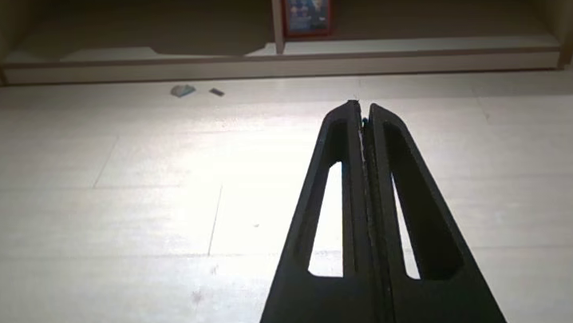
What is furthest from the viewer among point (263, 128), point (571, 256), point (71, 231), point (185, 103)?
point (185, 103)

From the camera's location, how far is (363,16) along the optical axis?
62.46 inches

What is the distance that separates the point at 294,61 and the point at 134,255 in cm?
70.5

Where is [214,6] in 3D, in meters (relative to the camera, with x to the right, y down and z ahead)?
(-0.231, -0.507, 1.693)

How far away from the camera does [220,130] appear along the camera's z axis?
130.6cm

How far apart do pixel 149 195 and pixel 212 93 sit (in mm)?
411

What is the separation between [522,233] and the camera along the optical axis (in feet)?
3.217

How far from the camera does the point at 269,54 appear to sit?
144.7 cm

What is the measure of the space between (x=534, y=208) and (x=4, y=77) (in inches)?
56.51

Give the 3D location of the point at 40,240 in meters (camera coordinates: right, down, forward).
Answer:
(-0.485, 0.154, 1.062)

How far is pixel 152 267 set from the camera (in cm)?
98.4

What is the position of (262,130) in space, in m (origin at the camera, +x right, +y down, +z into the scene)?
(-0.057, -0.079, 1.294)

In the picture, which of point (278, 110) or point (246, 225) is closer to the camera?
point (246, 225)

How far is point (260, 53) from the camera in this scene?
4.754 feet

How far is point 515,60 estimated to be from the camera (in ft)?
4.645

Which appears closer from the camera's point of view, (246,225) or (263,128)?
(246,225)

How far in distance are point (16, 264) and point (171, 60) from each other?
67.9 centimetres

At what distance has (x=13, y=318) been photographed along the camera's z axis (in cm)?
92.6

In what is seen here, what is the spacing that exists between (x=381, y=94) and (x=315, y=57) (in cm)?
21.5

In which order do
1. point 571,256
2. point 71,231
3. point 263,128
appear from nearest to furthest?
point 571,256 < point 71,231 < point 263,128

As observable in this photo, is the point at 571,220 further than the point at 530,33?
No

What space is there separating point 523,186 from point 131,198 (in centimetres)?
83.8

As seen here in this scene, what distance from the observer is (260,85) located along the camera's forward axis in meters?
1.458
